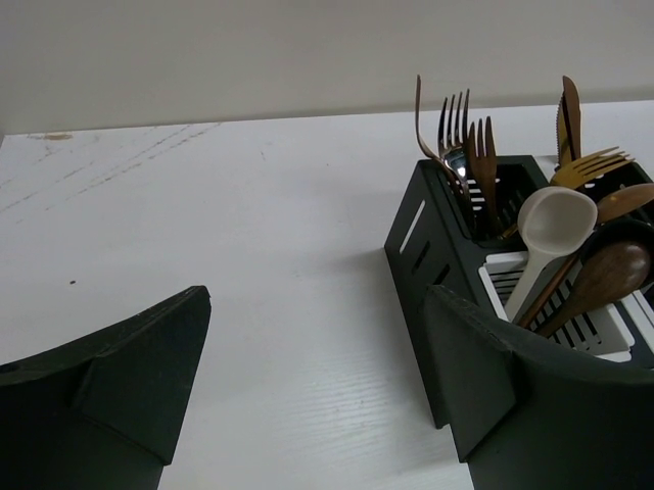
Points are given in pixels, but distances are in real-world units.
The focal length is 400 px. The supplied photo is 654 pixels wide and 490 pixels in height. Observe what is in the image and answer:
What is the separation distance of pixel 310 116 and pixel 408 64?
14.4 centimetres

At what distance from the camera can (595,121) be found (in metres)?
0.610

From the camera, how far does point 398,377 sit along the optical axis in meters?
0.358

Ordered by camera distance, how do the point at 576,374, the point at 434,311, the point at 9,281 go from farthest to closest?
the point at 9,281, the point at 434,311, the point at 576,374

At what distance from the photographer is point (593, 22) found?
52.7 cm

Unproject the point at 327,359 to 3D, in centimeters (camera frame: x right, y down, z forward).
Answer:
(-0.2, 9.8, 35.9)

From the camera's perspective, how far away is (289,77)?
1.605ft

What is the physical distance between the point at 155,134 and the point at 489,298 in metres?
0.429

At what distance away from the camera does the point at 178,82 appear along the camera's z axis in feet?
1.510

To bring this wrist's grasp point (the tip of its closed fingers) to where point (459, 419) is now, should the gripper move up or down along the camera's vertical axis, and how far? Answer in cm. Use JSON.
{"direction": "down", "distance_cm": 3.1}

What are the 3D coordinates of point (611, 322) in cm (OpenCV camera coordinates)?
(18.7, 4.7, 26.2)

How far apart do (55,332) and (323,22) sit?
41.1cm

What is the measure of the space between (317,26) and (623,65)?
1.617ft

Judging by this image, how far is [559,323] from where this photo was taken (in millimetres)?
278

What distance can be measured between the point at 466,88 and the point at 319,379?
459mm

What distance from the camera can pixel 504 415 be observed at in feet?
0.269

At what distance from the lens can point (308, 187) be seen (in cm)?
46.9

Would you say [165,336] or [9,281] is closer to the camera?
[165,336]

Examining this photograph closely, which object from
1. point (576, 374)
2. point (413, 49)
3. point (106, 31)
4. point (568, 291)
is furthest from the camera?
point (413, 49)

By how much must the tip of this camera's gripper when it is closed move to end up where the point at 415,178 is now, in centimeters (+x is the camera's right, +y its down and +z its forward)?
(7.8, -7.7, 18.6)

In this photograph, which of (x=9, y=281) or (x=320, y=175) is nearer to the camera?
(x=9, y=281)

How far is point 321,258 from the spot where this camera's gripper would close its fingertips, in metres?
0.268

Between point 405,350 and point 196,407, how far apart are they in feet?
0.618

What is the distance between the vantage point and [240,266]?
15.81 inches

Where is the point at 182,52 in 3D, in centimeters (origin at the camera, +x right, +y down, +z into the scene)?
(-16.1, -21.6, 43.2)

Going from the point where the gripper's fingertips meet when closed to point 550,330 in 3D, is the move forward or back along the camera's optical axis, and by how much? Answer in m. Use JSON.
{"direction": "forward", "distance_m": 0.134}
